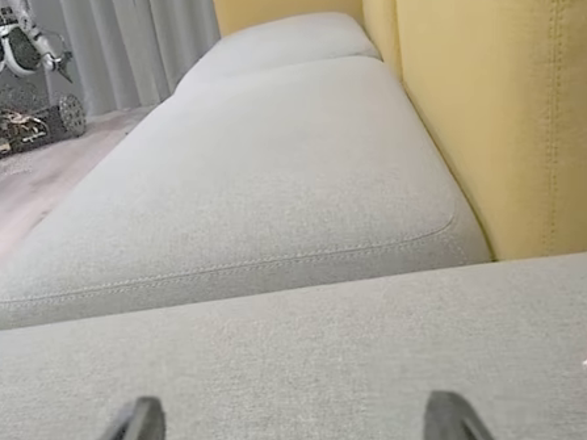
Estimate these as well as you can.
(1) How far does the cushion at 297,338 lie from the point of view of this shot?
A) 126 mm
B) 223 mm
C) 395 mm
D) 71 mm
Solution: C)
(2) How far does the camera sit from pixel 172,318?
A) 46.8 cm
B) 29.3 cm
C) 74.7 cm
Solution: A)
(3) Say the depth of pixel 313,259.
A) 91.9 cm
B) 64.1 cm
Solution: B)
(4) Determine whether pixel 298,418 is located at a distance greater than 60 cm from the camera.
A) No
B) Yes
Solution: A)
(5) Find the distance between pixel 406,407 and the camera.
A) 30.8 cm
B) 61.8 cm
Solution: A)
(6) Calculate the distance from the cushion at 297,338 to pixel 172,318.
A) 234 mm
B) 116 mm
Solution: B)
